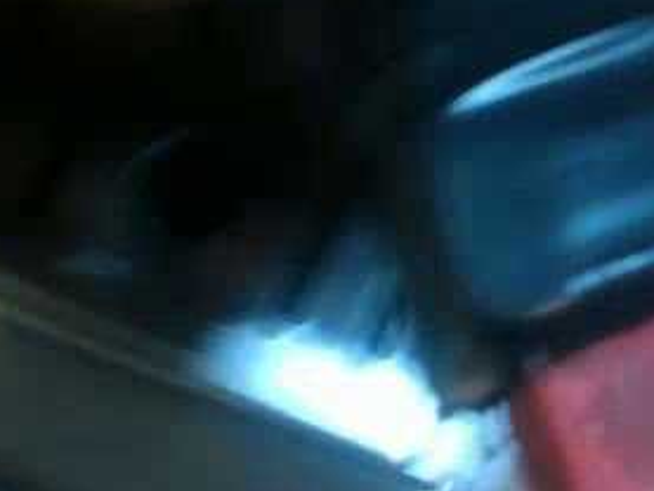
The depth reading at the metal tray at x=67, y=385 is 23.5 centimeters.
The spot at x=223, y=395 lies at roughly 23.1 centimeters from the camera.
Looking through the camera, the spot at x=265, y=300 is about 23.5 centimeters away.
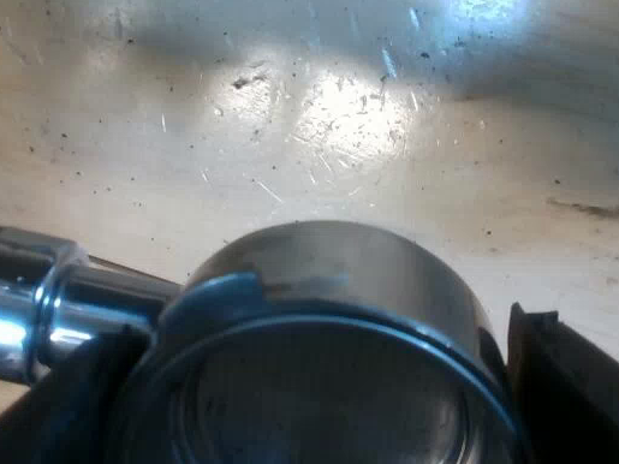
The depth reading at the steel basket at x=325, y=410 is 12.2 centimeters.
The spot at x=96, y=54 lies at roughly 25.1 centimeters from the camera.
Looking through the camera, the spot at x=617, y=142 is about 20.4 centimeters away.
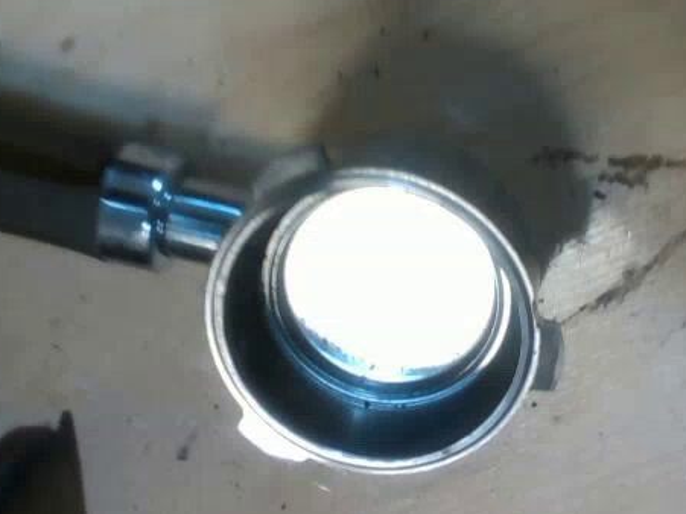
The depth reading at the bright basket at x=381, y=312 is 18.0 centimeters.
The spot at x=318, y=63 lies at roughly 18.7 centimeters from the camera.
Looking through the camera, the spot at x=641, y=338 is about 18.8 centimeters away.
